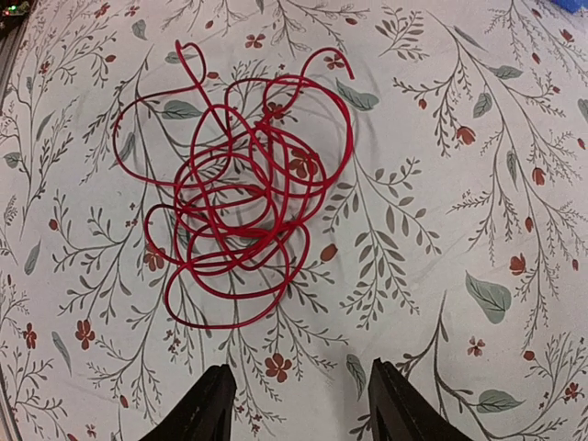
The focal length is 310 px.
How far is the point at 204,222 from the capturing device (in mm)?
160

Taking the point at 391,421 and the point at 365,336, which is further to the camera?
the point at 365,336

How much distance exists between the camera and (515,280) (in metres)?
0.137

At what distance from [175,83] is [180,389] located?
184 millimetres

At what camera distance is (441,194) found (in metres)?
0.150

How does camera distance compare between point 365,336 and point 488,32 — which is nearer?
point 365,336

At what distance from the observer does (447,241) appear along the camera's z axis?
14.6 cm

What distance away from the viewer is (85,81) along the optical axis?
0.193 meters

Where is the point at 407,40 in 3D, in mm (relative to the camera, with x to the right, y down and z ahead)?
(72, -114, 170)

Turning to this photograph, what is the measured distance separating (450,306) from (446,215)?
0.152 feet

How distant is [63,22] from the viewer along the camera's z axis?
0.715 feet

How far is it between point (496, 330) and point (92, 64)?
33.2 cm

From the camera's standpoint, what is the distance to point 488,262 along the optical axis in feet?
0.463

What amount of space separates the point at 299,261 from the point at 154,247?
0.255ft

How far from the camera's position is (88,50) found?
20.0 centimetres

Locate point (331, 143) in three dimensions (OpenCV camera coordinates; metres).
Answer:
(0.019, -0.039, 0.161)

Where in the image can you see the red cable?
(239, 212)
